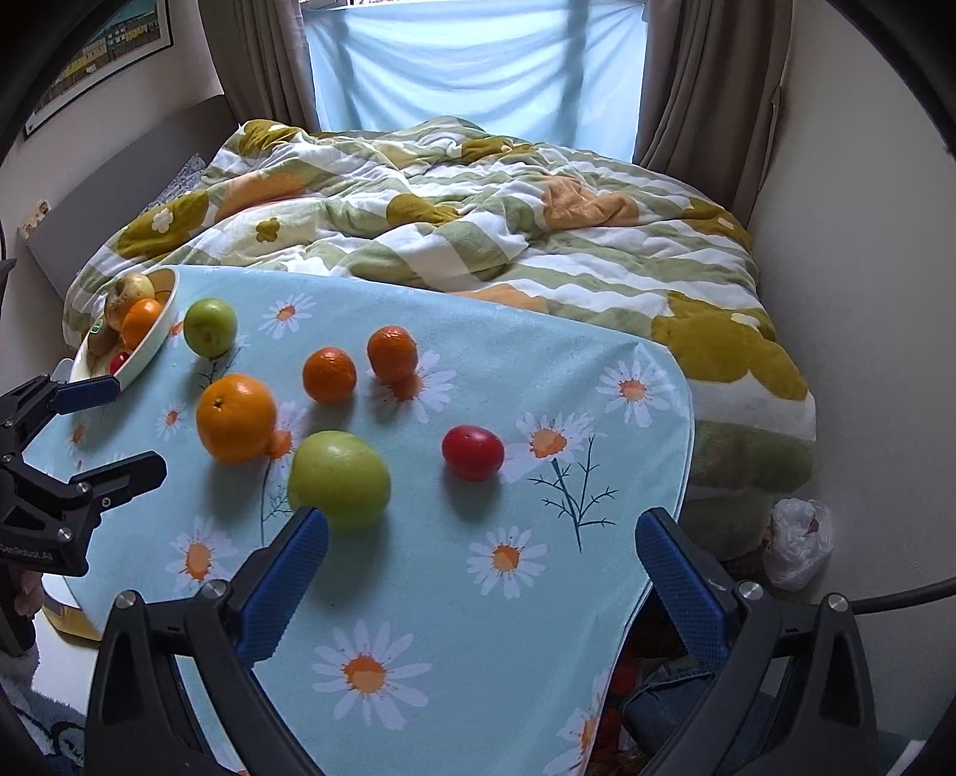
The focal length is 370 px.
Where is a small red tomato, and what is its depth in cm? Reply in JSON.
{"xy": [472, 451], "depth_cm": 19.2}
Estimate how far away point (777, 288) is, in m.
0.670
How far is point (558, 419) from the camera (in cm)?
22.7
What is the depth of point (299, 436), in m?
0.223
